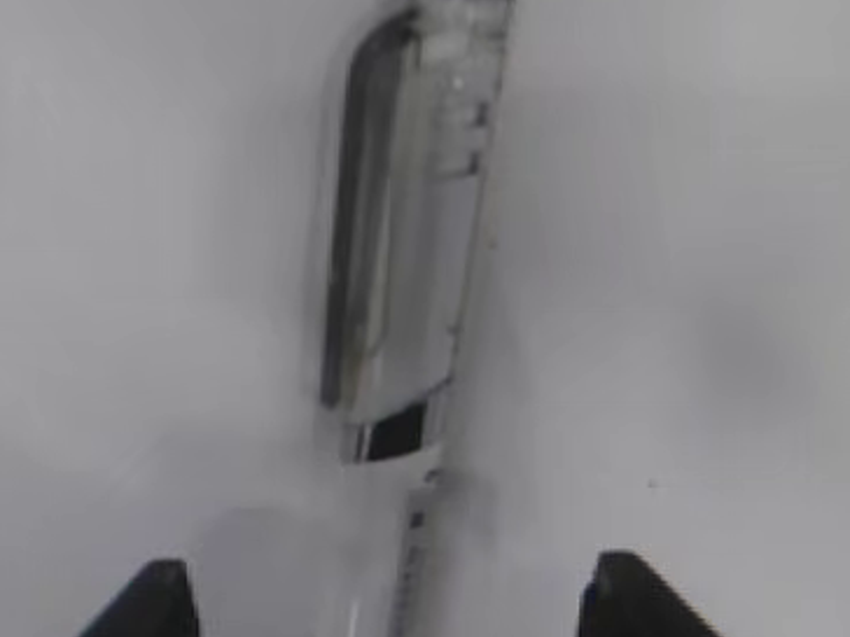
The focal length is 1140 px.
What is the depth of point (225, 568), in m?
0.141
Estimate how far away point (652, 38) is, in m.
0.123
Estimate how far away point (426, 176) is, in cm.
11.7
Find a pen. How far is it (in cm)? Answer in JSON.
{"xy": [428, 66], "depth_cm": 11.5}
